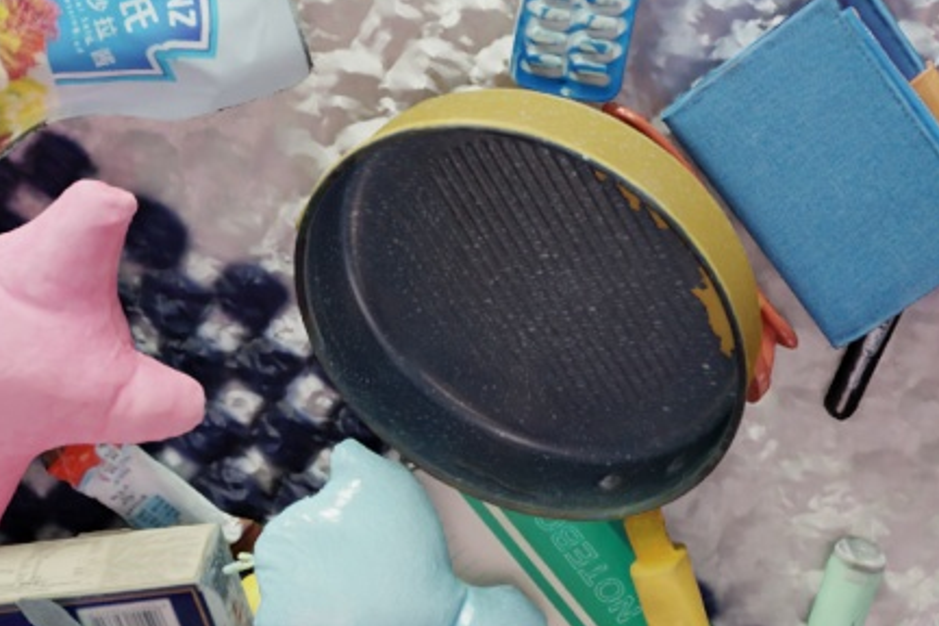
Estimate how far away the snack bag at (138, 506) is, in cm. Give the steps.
Edges: (59, 448), (249, 567)
Actual size ≈ 10.2 cm
Size in pixels = √((249 − 59)² + (567 − 448)²) = 224 px
Focal length ≈ 1990 px
Depth = focal length × actual size / size in pixels = 1990 × 10.2 / 224 = 90.6 cm
